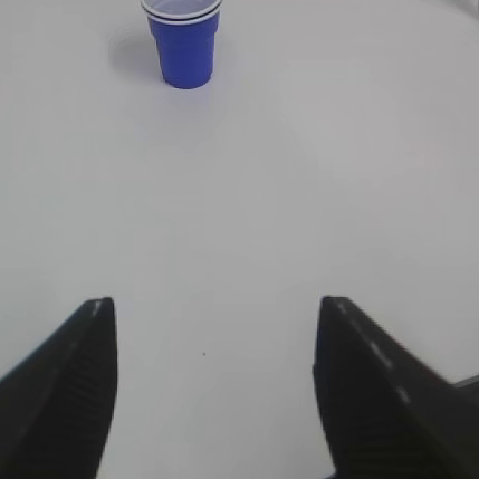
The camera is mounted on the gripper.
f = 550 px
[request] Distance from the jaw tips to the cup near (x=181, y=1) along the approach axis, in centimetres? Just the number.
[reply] 44
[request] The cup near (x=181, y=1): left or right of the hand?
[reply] left
